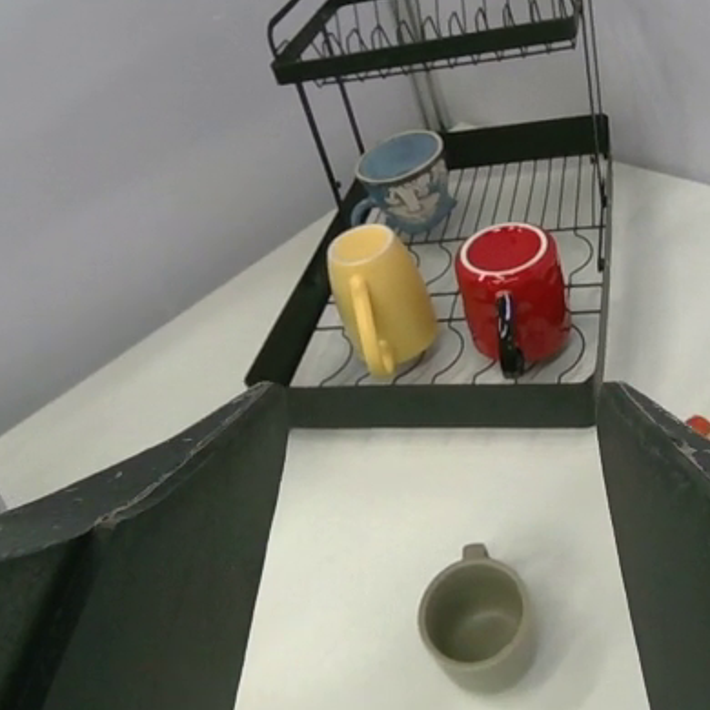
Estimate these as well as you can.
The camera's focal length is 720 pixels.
Input: How far away from the viewer does the dish rack sit? Round it.
Output: 0.85m.
Input: Tell me if the red mug at pixel <508, 272> is wider than 0.04m. (yes/no)
Output: Yes.
Input: Farther one, the red mug at pixel <508, 272> or the light blue cup?
Output: The light blue cup.
